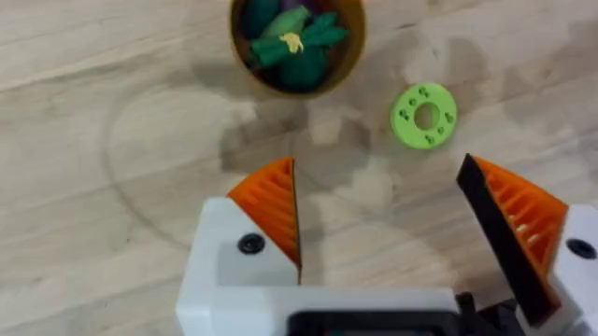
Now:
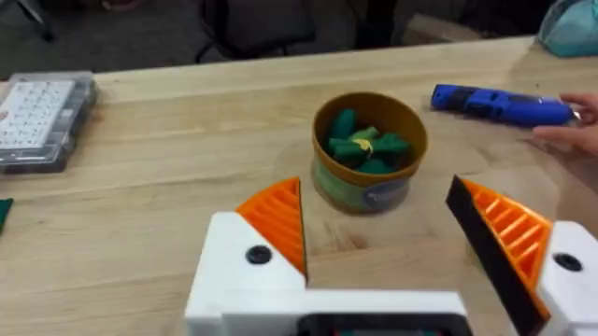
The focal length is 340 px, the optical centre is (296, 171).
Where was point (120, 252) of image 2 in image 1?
[89, 302]
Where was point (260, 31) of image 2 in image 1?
out of view
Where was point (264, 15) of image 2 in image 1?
out of view
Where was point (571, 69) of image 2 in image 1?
out of view
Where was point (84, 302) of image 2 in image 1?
out of view
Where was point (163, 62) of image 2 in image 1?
out of view
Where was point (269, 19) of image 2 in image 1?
out of view
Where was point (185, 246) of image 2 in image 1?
[167, 290]
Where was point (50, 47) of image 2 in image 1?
out of view
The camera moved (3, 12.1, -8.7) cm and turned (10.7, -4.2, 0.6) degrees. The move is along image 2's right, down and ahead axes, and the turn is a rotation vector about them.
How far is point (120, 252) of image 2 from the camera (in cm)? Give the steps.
Same point in image 1: (89, 302)
Lens distortion: small
Without the rotation = (89, 302) rotated by (-10.7, 4.2, -0.6) degrees = (106, 376)
Shift in y = 376 - 252 = 124 px
Pixels from centre = 376 - 171 = 205 px
Depth = (focal length * move down - pixels from centre * move ahead) / shift = (340 * 12.1 - 205 * (-8.7)) / 124 = (4114 - (-1783.5)) / 124 = 5897.5 / 124 = 47.6 cm
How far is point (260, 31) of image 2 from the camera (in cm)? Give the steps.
Same point in image 1: out of view, so can't triangulate
Depth by eye: about 103.3 cm
